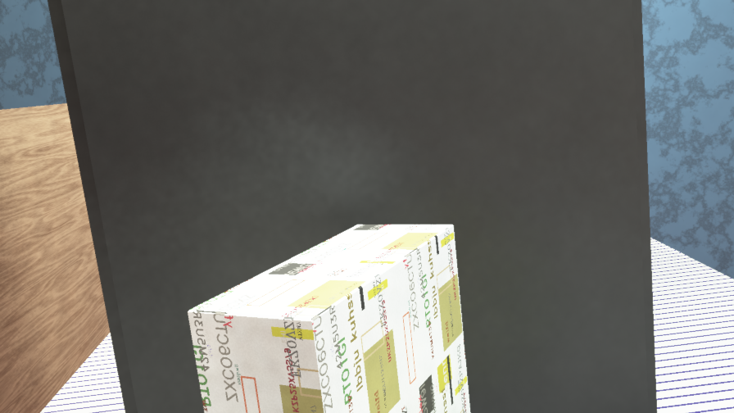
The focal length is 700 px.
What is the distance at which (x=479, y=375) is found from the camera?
1.677ft

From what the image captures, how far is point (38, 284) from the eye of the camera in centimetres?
138.9

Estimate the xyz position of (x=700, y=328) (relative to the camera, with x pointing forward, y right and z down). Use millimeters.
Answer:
(694, 329, 120)

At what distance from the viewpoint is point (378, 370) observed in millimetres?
329

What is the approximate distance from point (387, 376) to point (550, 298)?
21.1cm

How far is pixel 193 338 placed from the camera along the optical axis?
311 millimetres

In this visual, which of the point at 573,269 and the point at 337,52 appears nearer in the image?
the point at 337,52

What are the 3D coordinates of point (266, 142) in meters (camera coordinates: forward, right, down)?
(0.462, -0.066, -0.042)

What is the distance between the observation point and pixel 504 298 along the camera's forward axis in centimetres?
50.4

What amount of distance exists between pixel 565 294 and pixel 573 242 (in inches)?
1.51

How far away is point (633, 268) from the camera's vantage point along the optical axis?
1.686 ft

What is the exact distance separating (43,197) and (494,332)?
122.5cm

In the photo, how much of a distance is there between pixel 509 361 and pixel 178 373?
234mm

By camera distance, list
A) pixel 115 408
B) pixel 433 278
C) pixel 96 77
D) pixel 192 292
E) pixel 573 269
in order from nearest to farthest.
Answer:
pixel 433 278
pixel 96 77
pixel 192 292
pixel 573 269
pixel 115 408

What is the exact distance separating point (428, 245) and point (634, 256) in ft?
0.682

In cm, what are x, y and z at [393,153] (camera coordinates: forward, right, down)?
(47.5, 1.8, -3.6)

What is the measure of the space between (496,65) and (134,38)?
0.772ft

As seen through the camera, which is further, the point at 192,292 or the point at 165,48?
the point at 192,292

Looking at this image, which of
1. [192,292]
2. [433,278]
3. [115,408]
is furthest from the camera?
[115,408]

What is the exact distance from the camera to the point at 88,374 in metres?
0.753

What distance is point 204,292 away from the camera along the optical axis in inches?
18.61

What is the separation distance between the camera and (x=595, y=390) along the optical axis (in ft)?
1.727
